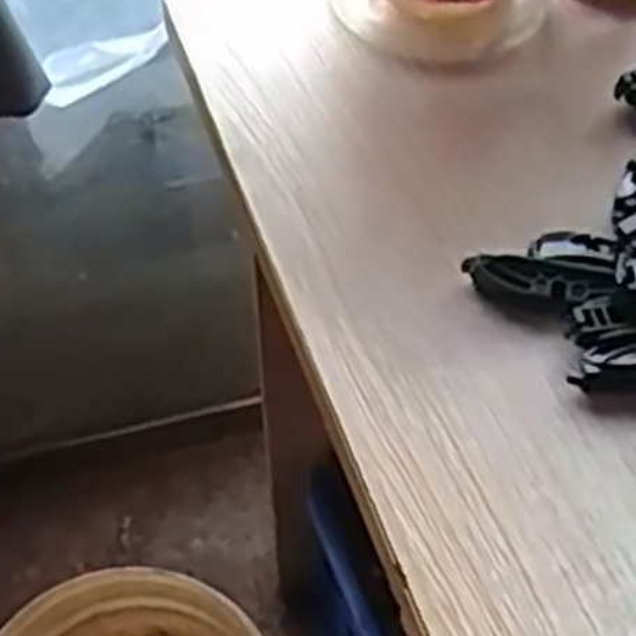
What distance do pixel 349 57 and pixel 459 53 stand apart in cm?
6.0

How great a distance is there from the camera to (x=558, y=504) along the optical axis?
0.425m

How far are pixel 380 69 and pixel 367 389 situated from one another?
8.16 inches

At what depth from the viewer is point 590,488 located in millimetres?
428

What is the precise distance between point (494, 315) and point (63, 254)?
0.822m

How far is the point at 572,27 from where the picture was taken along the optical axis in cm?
60.1

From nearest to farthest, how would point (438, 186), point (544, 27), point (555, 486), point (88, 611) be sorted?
point (555, 486) < point (438, 186) < point (544, 27) < point (88, 611)

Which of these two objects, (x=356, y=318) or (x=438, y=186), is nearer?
(x=356, y=318)

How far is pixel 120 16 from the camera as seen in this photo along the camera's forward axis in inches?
43.74

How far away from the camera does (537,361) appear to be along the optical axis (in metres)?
0.468

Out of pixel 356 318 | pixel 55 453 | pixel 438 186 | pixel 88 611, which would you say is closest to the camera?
pixel 356 318

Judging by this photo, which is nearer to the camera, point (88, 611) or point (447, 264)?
point (447, 264)

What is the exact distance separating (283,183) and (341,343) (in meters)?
0.095

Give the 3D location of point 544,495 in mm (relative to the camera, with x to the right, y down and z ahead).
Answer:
(91, 72, 428)

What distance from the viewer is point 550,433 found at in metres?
0.445

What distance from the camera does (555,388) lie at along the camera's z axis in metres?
0.458

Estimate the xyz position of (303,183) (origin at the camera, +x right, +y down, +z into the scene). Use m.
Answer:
(-0.007, -0.064, 0.522)

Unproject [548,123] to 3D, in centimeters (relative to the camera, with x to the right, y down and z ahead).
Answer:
(12.0, -10.0, 56.0)

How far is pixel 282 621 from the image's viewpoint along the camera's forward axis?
46.22 inches

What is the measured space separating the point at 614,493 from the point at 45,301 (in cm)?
92.5

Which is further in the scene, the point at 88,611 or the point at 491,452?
the point at 88,611

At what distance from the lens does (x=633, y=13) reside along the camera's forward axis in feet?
2.024

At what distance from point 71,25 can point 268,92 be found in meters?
0.579
